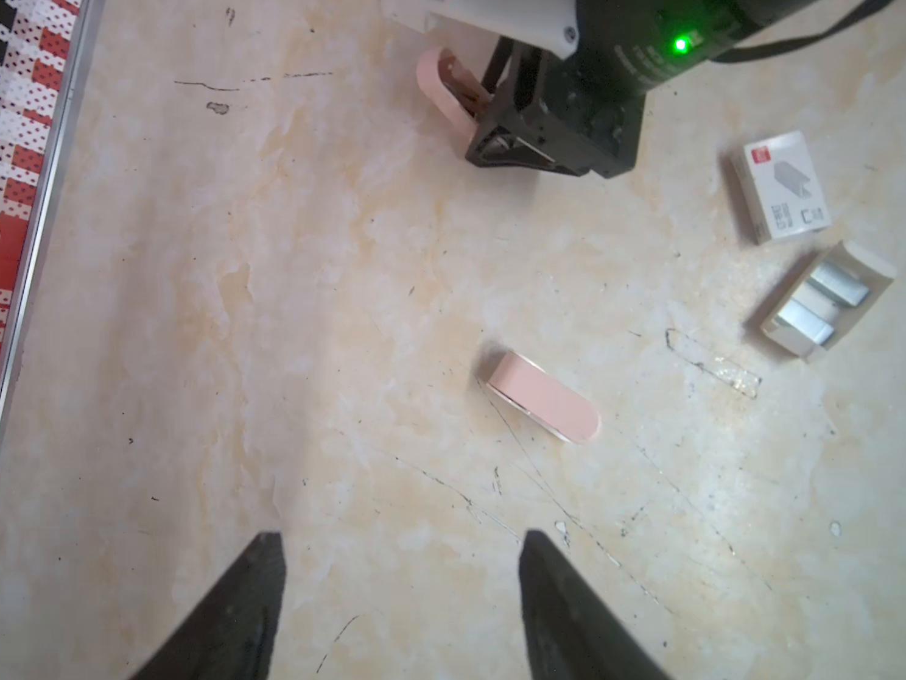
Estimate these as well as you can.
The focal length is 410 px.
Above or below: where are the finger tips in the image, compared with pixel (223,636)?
above
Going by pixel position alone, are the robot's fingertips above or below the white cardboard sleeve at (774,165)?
below
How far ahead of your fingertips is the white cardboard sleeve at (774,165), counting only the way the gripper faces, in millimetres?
185
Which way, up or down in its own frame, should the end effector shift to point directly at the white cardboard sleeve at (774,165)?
up
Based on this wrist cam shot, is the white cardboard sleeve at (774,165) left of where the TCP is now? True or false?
false
